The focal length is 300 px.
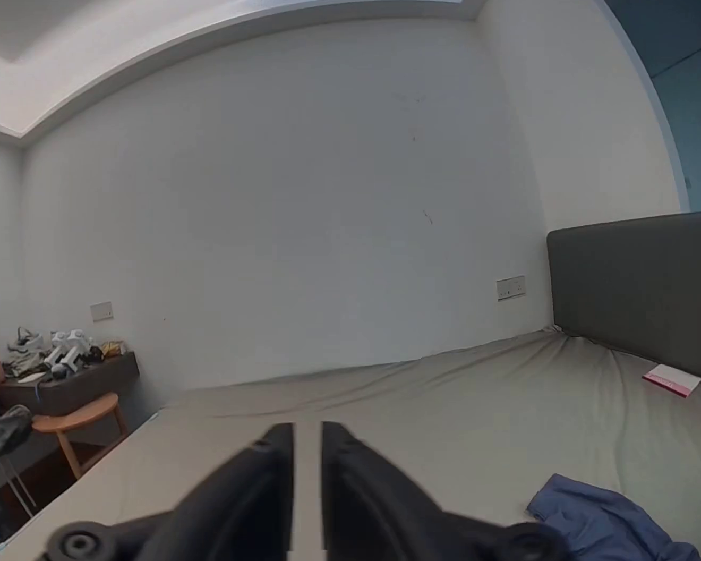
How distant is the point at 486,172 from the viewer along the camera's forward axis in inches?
54.65

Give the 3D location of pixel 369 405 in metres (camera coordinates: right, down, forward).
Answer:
(0.076, 0.441, 1.015)

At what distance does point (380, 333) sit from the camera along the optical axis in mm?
1390

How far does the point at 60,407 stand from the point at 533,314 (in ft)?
7.44

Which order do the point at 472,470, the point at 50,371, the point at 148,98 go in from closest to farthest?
the point at 472,470
the point at 50,371
the point at 148,98

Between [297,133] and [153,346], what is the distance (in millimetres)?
1328

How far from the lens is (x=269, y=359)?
4.485ft

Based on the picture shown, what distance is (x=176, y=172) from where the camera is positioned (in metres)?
1.30

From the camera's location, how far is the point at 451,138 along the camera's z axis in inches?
54.05

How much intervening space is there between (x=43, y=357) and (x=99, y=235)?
0.77 meters

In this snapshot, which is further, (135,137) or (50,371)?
(135,137)

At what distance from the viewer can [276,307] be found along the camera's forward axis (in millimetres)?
1359

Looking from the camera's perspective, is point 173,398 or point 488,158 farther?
point 488,158

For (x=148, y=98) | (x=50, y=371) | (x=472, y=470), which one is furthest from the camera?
(x=148, y=98)

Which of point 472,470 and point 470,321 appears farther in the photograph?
point 470,321

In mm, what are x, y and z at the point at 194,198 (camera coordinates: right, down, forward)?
(-754, -414, 1314)

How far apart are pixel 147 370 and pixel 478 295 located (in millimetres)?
1775

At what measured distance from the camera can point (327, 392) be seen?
45.56 inches

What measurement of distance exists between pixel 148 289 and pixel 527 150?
2.15 meters

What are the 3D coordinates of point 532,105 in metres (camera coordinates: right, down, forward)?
(0.981, -0.907, 1.240)

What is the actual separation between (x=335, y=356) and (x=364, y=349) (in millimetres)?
139

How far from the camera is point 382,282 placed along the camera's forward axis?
1.38 m

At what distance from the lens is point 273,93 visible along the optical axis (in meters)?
1.31
